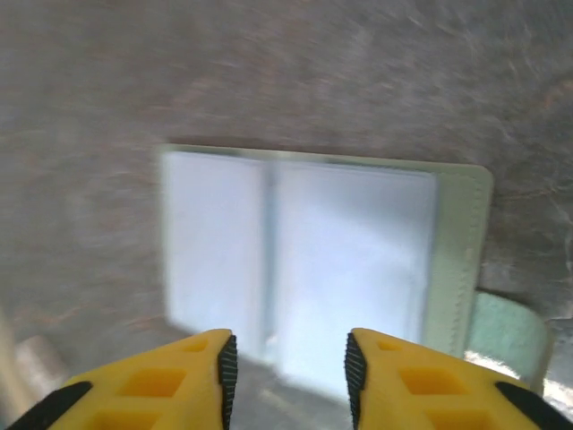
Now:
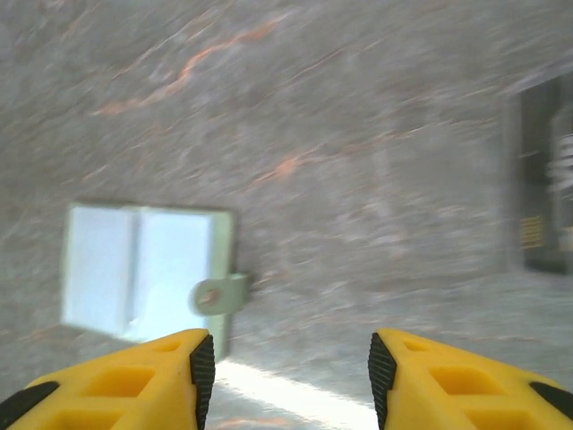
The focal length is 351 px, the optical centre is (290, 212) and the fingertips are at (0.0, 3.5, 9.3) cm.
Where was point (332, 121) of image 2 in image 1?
out of view
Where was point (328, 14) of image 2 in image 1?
out of view
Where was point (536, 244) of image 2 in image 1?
out of view
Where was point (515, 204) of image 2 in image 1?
out of view
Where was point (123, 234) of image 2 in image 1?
[247, 200]
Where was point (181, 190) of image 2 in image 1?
[355, 117]
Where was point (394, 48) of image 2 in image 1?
out of view
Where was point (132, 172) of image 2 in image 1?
[255, 85]
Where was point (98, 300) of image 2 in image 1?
[217, 299]
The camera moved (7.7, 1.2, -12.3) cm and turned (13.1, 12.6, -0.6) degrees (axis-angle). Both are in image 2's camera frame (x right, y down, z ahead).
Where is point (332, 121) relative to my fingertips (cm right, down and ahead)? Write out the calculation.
Same point in image 1: out of view, so can't triangulate
Depth by eye ≈ 22.5 cm
Right of the camera = (x - centre x) × depth / focal length = (332 - 290) × 22.5 / 351 = 2.7 cm
Down from the camera = (y - centre y) × depth / focal length = (121 - 212) × 22.5 / 351 = -5.8 cm
From the fingertips = (right, down, depth) - fingertips = (2.7, -5.8, 22.5) - (0.0, 3.5, 9.3) = (2.7, -9.3, 13.2) cm
If I closed now, would that point be between the fingertips? no
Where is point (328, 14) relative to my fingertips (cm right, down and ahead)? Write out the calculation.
Same point in image 1: out of view, so can't triangulate
Depth by eye ≈ 22.9 cm
Right of the camera = (x - centre x) × depth / focal length = (328 - 290) × 22.9 / 351 = 2.5 cm
Down from the camera = (y - centre y) × depth / focal length = (14 - 212) × 22.9 / 351 = -12.9 cm
From the fingertips = (right, down, depth) - fingertips = (2.5, -12.9, 22.9) - (0.0, 3.5, 9.3) = (2.5, -16.4, 13.6) cm
If I closed now, would that point be between the fingertips? no
